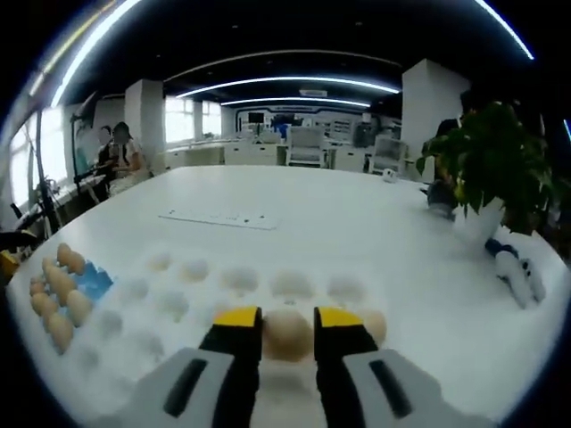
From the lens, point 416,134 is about 2206 mm away.
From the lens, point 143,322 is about 108 mm away.
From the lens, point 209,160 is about 3231 mm away.
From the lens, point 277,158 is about 2353 mm away.
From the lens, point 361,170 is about 2248 mm away.
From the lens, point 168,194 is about 505 mm away.
